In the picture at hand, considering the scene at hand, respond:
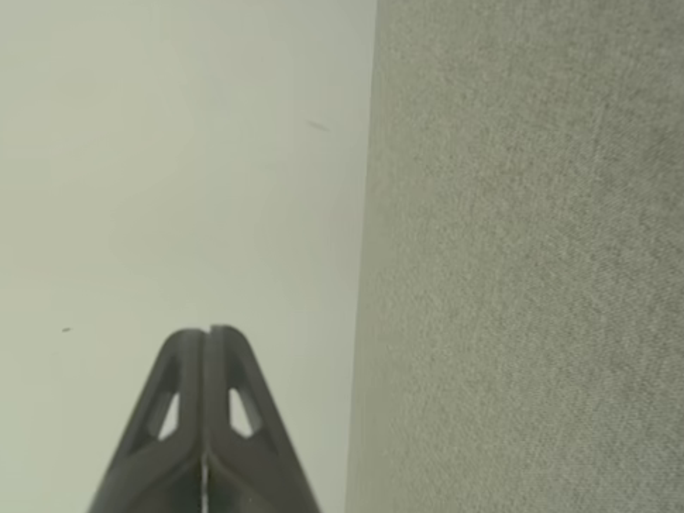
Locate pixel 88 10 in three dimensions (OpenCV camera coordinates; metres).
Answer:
(-0.162, -0.158, 0.439)

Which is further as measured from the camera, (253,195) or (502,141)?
(253,195)

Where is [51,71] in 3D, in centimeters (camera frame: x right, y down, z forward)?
(-19.0, -12.2, 44.3)

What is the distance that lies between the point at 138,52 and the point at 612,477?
0.385 metres

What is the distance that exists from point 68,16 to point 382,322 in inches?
10.93

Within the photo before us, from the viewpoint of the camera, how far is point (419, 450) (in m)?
0.345

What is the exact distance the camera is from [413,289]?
35.0 centimetres

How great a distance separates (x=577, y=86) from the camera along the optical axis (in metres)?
0.211

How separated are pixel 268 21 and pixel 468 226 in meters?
0.261

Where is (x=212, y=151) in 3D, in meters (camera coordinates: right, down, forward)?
(-0.093, -0.075, 0.493)

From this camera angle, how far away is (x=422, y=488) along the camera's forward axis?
34.2 cm

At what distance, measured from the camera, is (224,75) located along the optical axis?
1.570 ft

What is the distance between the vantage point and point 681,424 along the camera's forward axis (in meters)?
0.175

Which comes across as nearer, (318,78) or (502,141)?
(502,141)

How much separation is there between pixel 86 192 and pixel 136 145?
0.161 feet

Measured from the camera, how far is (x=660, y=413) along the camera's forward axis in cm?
18.1

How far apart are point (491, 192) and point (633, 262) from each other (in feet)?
0.267

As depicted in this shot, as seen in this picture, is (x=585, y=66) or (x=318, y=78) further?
(x=318, y=78)

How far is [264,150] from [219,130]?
1.41 inches

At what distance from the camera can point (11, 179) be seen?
45.8 cm

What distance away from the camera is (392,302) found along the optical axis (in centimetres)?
39.1
